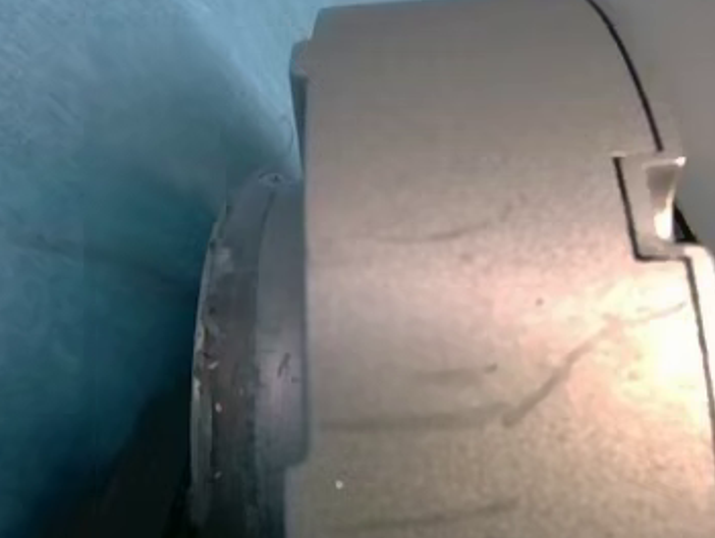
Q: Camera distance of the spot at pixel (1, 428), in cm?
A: That's 7.9 centimeters.
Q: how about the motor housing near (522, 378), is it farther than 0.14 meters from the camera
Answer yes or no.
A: No.
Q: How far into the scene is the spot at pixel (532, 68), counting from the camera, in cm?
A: Somewhere near 7.0 centimeters.
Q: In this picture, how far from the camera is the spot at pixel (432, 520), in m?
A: Close to 0.057 meters.
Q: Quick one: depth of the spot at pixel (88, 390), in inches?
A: Maybe 3.5 inches.
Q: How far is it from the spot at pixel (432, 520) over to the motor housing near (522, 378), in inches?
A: It's about 0.5 inches.
